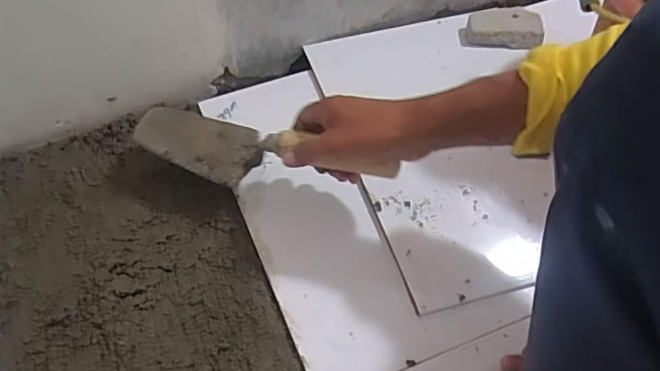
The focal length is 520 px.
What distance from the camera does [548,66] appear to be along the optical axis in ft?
1.362

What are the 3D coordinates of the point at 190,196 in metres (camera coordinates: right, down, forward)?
(-0.163, 0.014, 0.596)

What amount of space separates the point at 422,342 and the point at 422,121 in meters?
0.220

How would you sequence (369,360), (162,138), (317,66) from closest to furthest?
(369,360)
(162,138)
(317,66)

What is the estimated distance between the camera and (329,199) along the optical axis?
601 mm

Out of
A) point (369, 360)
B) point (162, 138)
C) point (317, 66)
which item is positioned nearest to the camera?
point (369, 360)

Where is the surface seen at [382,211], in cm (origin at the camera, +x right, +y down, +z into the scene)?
(5.7, 3.0, 59.5)

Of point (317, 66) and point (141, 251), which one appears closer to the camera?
point (141, 251)

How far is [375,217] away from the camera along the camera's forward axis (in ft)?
1.935

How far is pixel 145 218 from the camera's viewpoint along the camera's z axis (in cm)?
57.5

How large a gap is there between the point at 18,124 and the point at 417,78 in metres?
0.529

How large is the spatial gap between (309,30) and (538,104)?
37.7 cm

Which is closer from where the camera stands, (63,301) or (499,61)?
(63,301)

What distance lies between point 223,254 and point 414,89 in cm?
36.5

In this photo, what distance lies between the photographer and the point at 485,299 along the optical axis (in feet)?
1.800

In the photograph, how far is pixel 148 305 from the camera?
0.524m

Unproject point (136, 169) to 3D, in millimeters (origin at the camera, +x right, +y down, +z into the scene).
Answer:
(-234, -20, 611)

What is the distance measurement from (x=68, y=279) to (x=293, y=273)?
0.790 feet

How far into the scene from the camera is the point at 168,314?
1.709ft

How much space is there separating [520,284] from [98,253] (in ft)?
1.480

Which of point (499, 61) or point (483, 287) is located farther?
point (499, 61)

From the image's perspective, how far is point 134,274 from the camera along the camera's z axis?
541mm

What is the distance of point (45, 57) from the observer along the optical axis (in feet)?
1.887
